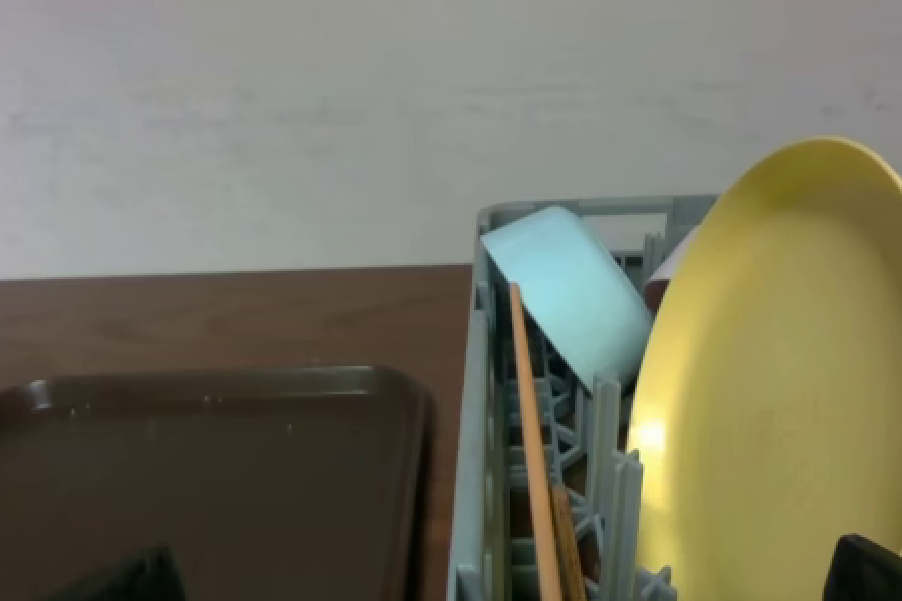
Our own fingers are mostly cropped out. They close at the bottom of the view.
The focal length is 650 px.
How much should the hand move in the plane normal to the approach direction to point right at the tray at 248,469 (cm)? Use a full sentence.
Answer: The sideways and vertical offset from the gripper's axis to the tray at 248,469 is 13.9 centimeters left and 13.9 centimeters down.
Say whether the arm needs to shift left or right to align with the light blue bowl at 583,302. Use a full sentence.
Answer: With the gripper as reference, the light blue bowl at 583,302 sits to the right.
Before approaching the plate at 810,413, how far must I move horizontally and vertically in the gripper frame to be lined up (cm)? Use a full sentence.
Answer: In gripper coordinates, pointing the fingers straight at the plate at 810,413 calls for a shift of 10.6 centimeters right and 3.5 centimeters down.
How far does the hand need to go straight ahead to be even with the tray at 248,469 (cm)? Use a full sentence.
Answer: For the fingertips to be even with the tray at 248,469, the arm must advance 23.8 centimeters.
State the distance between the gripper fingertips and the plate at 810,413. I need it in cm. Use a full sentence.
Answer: Measured from the fingertips, the plate at 810,413 is 16.3 centimeters away.
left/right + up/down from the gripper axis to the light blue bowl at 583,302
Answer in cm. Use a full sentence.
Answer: To line the gripper up with the light blue bowl at 583,302 in its own frame, it should move 4.4 centimeters right and 3.5 centimeters down.
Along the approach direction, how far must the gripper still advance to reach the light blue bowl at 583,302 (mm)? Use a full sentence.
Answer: The along-axis distance from the fingertips to the light blue bowl at 583,302 works out to 228 millimeters.
